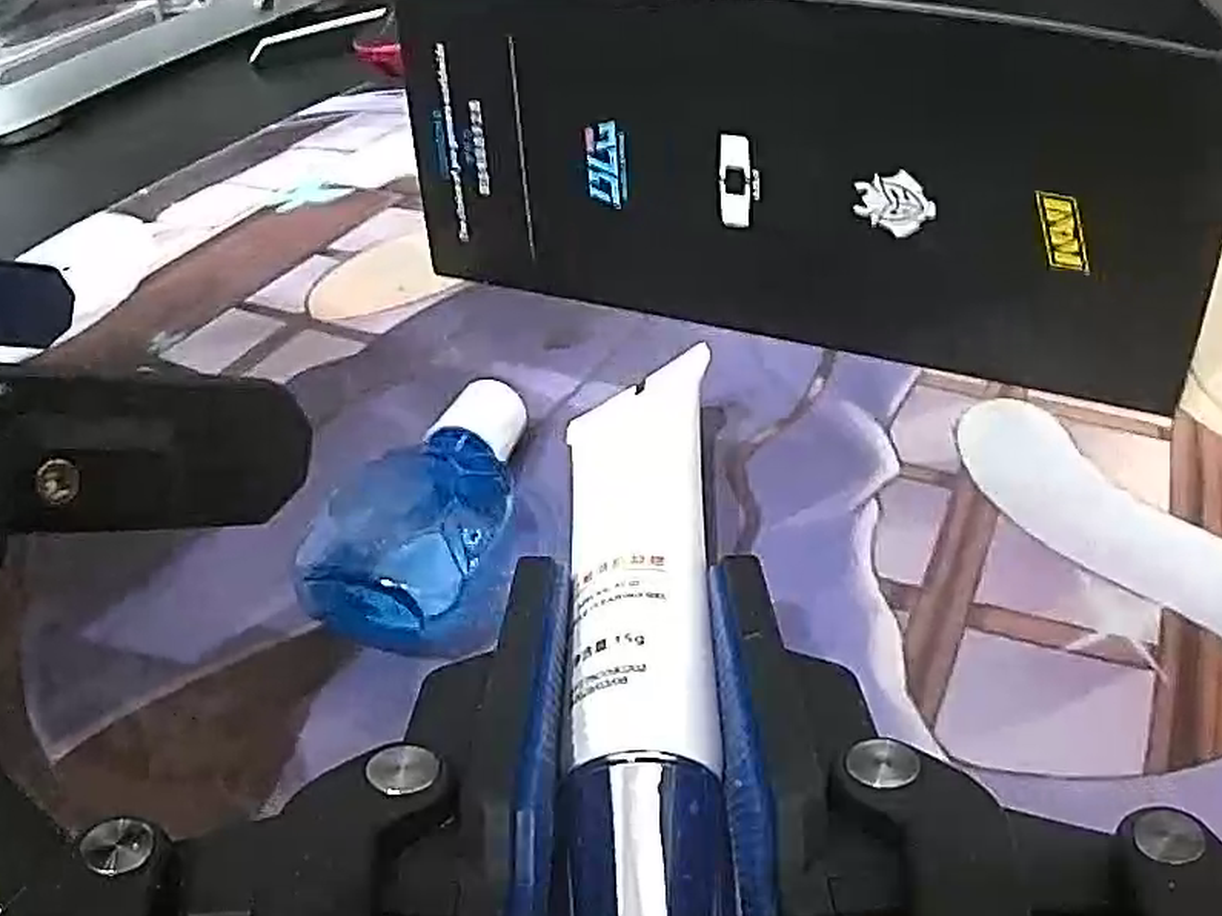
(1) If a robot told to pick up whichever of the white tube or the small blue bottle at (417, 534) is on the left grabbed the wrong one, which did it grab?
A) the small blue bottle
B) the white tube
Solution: B
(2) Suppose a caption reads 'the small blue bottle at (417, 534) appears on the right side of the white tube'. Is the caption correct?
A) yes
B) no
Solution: B
